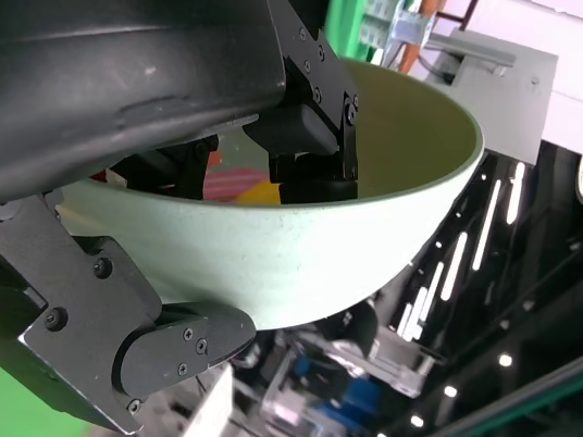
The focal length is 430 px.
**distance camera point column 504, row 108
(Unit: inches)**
~43.1 in.

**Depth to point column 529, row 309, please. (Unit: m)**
~4.021 m.

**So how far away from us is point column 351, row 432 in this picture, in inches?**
~192.4 in.

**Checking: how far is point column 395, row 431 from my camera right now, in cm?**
~482.2 cm.

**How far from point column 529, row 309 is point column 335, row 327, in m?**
~2.842 m.

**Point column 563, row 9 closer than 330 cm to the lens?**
Yes.

